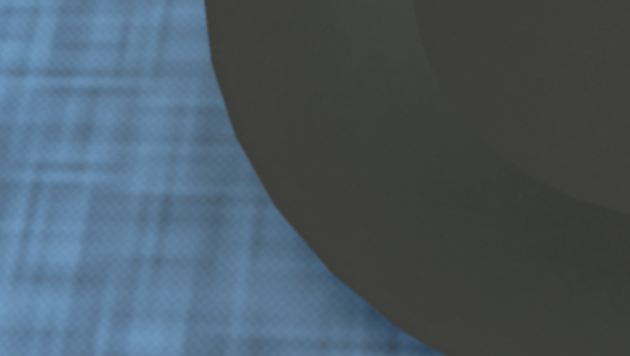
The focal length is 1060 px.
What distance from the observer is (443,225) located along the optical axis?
20.7 centimetres

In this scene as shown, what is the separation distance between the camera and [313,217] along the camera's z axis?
204mm

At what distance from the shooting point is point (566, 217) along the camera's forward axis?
0.210 metres

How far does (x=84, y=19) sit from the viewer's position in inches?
10.03

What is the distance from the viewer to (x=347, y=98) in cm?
22.1
